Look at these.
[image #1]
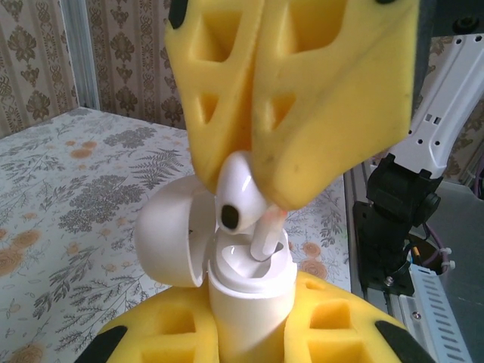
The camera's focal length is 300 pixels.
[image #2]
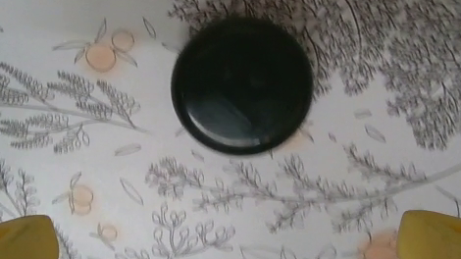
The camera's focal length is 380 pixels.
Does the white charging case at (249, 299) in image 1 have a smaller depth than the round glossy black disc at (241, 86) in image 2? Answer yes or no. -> Yes
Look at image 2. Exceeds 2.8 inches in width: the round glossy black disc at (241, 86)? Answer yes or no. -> No
